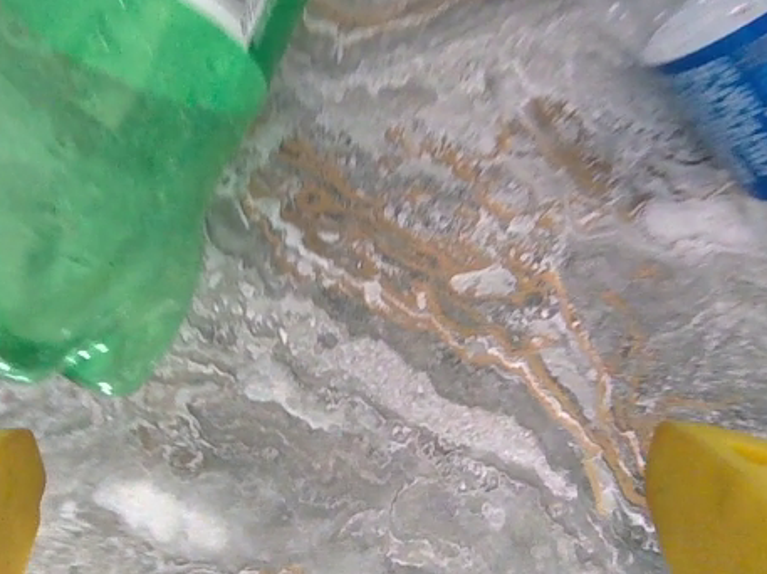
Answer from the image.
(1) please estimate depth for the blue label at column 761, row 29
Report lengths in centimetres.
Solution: 12.4
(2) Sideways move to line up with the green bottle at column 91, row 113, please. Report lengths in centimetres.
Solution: left: 4.2
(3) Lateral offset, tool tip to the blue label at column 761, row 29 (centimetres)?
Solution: right: 7.9
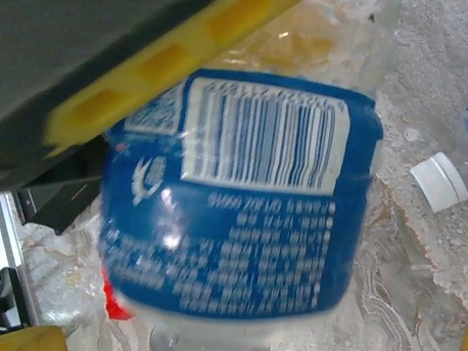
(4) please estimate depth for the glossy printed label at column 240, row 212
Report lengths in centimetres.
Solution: 6.0
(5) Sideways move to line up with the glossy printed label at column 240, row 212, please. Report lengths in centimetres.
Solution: left: 0.4
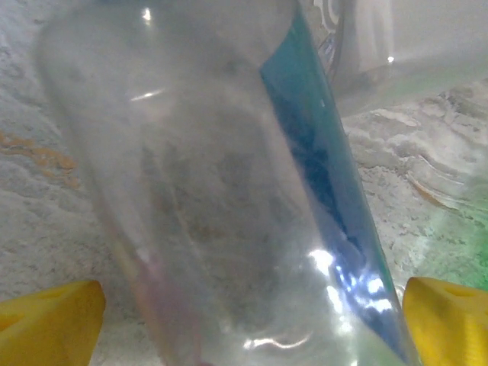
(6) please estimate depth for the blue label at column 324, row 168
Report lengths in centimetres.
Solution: 10.6
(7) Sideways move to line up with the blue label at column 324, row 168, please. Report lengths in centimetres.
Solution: right: 2.6
